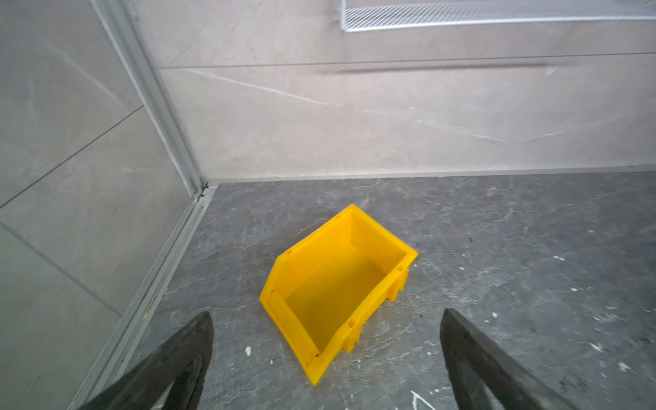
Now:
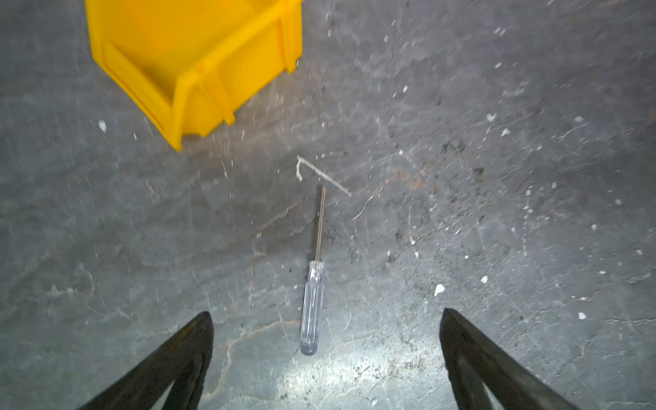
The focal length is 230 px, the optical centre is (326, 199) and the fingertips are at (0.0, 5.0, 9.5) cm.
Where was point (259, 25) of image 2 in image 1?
[387, 285]
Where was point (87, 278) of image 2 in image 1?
out of view
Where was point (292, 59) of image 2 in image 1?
[396, 293]
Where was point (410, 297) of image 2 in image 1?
out of view
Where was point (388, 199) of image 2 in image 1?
out of view
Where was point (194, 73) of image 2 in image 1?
[347, 327]
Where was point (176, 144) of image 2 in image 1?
[316, 381]
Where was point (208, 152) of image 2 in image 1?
[330, 382]
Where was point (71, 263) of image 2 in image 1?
out of view
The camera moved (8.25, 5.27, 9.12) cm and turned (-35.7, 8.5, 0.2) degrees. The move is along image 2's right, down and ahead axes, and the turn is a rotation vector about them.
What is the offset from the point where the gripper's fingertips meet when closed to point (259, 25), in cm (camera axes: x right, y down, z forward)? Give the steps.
Same point in image 1: (387, 285)
Lens distortion: small, but non-square pixels can throw off triangulation
Depth by eye ~ 18.7 cm
Right of the camera ~ -5.5 cm
Down from the camera ~ -13.3 cm
Offset = (right, down, depth) - fingertips = (-5.5, -13.3, 18.7) - (0.0, 5.0, 9.5) = (-5.5, -18.3, 9.2) cm
Between the fingers? no
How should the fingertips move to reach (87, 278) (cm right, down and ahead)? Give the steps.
Same point in image 1: out of view, so can't triangulate
Depth by eye ~ 20.8 cm
Right of the camera ~ -21.7 cm
Down from the camera ~ 6.7 cm
Offset = (right, down, depth) - fingertips = (-21.7, 6.7, 20.8) - (0.0, 5.0, 9.5) = (-21.7, 1.7, 11.3) cm
Between the fingers? no
